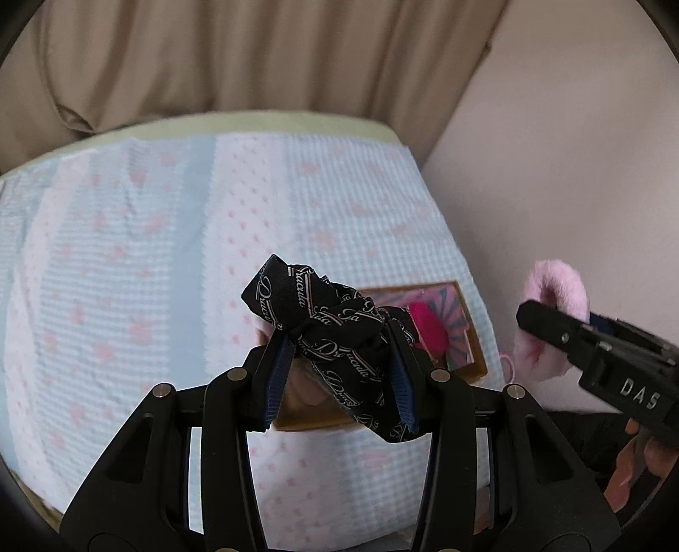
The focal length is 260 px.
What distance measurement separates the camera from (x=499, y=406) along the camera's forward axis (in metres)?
0.060

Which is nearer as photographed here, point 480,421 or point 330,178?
point 480,421

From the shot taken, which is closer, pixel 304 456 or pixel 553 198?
pixel 304 456

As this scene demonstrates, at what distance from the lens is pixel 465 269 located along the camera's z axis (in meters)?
0.527

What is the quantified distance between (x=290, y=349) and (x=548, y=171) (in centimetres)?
70.0

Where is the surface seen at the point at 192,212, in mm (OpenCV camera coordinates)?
(-293, -102, 457)

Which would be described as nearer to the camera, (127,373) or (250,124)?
(127,373)

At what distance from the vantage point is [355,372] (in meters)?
0.099

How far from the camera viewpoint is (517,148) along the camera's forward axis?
538 millimetres

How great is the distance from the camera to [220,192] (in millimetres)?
500

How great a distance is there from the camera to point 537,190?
1.663 feet

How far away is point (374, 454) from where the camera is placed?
29.7 centimetres

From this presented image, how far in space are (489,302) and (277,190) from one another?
680 millimetres

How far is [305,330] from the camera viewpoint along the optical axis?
0.102m

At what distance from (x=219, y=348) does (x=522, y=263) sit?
72.5cm

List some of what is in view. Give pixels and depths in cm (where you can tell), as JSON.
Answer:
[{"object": "shallow cardboard box", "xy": [472, 339], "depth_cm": 39.1}, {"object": "black scrunchie", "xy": [335, 336], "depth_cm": 10.0}, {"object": "fluffy pink scrunchie", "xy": [556, 288]}]

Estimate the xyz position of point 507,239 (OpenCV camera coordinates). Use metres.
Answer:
(0.475, -0.067, 0.626)

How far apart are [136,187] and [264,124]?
414 mm
